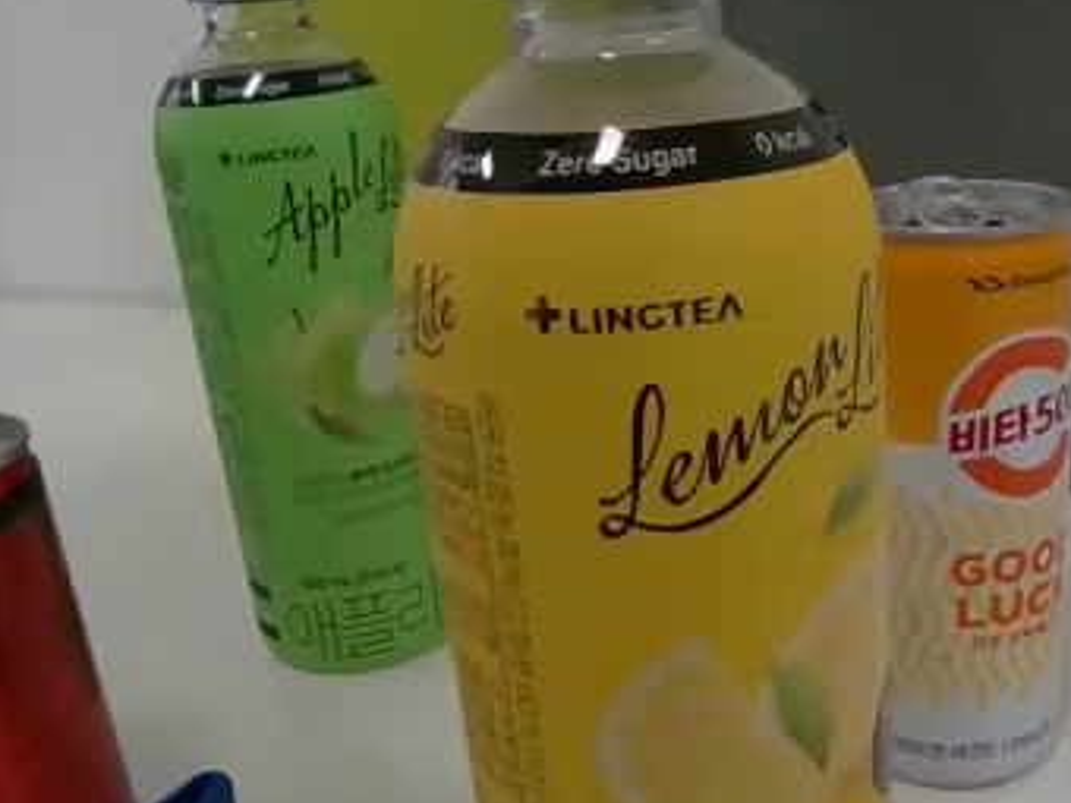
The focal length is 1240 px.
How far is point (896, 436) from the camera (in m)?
0.259
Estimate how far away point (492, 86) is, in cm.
14.7
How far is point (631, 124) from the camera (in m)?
0.136
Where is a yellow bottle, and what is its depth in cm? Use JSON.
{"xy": [641, 325], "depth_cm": 13.4}
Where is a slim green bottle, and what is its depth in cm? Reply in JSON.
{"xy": [285, 187], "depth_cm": 30.7}
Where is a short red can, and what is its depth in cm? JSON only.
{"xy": [33, 760], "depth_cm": 25.7}
